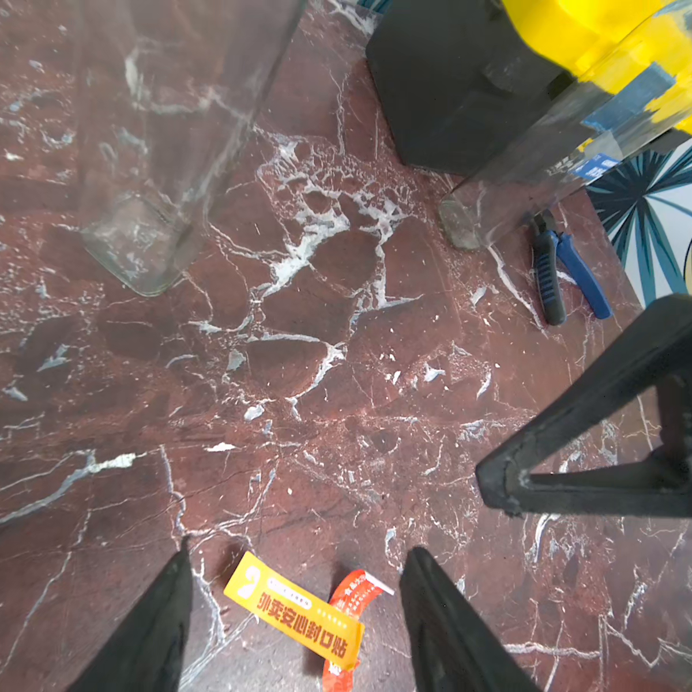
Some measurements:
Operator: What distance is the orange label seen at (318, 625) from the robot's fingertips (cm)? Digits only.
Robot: 13.8
